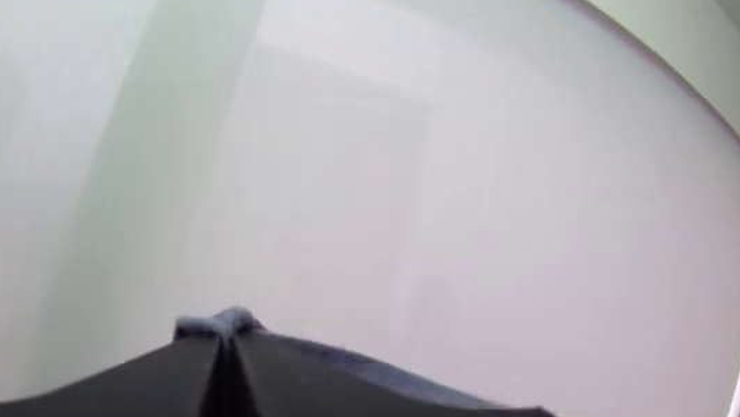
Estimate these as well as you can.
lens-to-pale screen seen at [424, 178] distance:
578 mm.
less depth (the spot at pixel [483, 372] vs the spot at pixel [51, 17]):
The spot at pixel [51, 17].
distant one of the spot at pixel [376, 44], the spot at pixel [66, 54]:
The spot at pixel [376, 44].
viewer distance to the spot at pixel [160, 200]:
469 mm.
